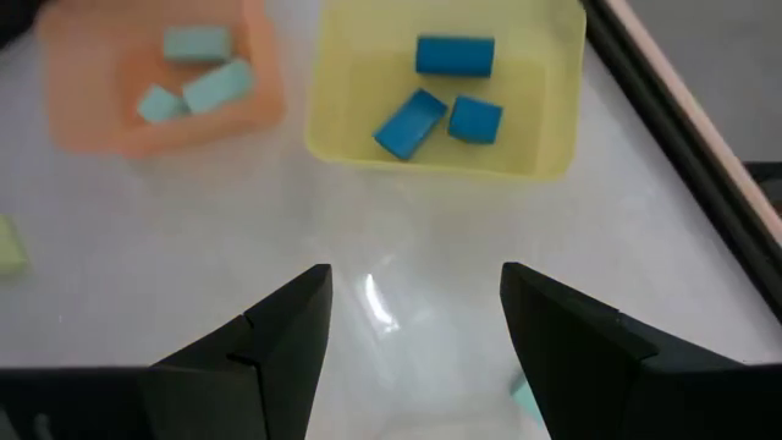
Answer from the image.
1. The orange bin at (99, 36) would fall on which page of a book spread, right or left, if the image is printed mirrored?
right
2. To widen the gap between the light teal block at (193, 43) and the dark blue block at (400, 135) by moving only the dark blue block at (400, 135), should it be shoved left or right in the image?
right
3. With the camera turned upside down around its lens axis, which side of the light teal block at (193, 43) would the dark blue block at (400, 135) be on, right or left?
left
